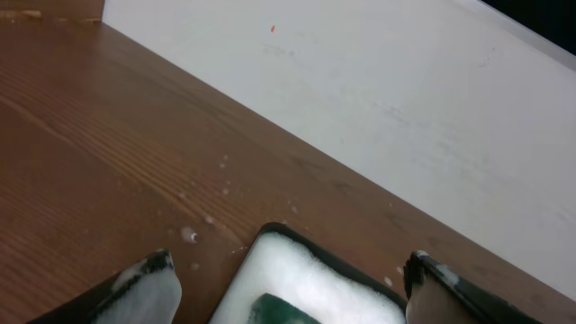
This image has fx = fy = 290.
- Compute the depth of the sponge seen at (279,310) in camera coordinates. [centimeters] Round it. Number only.
= 24
- I'd like to know the distance between the surface at (551,192) and the sponge seen at (279,310). [centimeters] Round it. Number only.
= 62
- At what distance from the camera does the surface at (481,122) appear? [centimeters] Round it. Number only.
= 55
- Distance of the surface at (551,192) from the lens? [centimeters] Round it. Number only.
= 57
- What's the z-distance of the surface at (465,72) from the camera? [centimeters] Round it. Number only.
= 52
- Which of the surface at (94,248) and the surface at (72,32) is the camera farther from?
= surface at (72,32)
